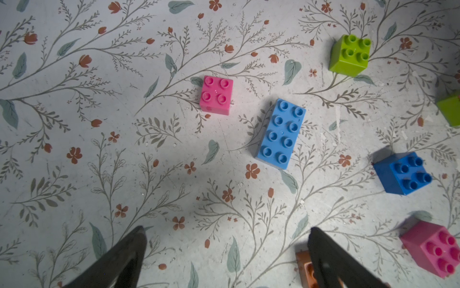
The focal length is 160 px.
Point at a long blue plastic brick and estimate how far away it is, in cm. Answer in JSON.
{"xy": [280, 133], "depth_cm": 16.4}
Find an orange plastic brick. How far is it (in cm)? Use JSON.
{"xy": [304, 264], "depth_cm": 15.0}
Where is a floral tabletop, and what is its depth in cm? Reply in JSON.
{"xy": [100, 125], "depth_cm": 18.3}
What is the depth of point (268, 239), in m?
0.169
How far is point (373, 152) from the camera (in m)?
0.182
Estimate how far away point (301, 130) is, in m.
0.185
